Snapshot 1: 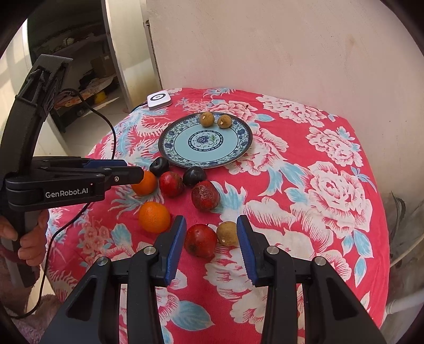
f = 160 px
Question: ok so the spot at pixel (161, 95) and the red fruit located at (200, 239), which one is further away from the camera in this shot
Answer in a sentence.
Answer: That would be the spot at pixel (161, 95).

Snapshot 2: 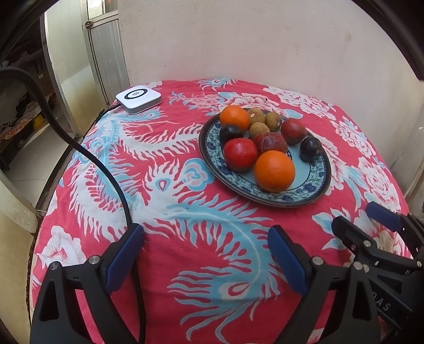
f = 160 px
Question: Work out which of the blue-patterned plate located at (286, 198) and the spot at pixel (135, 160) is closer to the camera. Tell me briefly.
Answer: Looks like the blue-patterned plate located at (286, 198).

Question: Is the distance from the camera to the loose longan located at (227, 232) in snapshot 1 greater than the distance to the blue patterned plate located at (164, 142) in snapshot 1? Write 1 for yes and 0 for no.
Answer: 0

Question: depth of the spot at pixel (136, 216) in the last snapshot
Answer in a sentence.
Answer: The camera is 4.8 inches from the spot at pixel (136, 216) in the last snapshot.

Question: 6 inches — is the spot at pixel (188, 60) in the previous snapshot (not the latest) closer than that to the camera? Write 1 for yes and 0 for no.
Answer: 0

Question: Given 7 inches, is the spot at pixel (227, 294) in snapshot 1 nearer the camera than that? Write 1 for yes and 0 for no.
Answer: 1

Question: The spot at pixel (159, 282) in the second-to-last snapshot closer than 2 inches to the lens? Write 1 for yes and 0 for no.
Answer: 0

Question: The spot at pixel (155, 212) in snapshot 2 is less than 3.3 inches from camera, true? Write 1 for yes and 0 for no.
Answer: 0

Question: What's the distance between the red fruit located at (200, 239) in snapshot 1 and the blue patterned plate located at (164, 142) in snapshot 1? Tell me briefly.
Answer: approx 6.9 inches

